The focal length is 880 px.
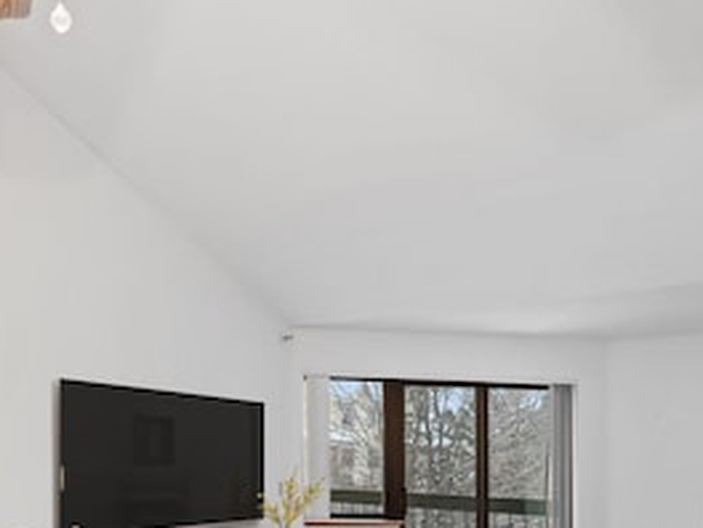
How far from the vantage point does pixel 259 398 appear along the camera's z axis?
19.7ft

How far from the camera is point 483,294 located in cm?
549

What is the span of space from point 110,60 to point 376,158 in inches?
52.5

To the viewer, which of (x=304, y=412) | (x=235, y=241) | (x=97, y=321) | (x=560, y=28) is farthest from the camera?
(x=304, y=412)

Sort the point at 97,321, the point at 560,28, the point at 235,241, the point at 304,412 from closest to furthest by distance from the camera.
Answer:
the point at 560,28, the point at 97,321, the point at 235,241, the point at 304,412

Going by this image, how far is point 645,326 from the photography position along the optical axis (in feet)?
21.3

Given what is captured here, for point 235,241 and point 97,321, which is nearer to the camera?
point 97,321

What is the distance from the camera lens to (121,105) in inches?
171

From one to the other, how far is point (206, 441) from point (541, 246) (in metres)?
2.20

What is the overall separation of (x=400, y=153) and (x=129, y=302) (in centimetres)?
167

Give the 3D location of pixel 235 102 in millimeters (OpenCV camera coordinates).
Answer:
(-554, -740, 4200)

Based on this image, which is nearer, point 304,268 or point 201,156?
point 201,156

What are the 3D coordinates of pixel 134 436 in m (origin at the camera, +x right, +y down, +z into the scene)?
(-1.19, 0.94, 4.66)

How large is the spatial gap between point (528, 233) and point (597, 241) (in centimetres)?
33

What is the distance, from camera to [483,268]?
5200 mm

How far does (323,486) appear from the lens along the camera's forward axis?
21.8ft

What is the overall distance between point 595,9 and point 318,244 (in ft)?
7.48

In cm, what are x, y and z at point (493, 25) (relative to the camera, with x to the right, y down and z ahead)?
(48, -84, 351)

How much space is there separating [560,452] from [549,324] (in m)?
1.23

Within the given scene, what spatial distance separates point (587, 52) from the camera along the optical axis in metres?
3.56

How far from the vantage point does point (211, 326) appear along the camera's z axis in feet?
18.2

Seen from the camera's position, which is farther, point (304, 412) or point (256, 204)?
point (304, 412)

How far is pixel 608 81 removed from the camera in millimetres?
3698
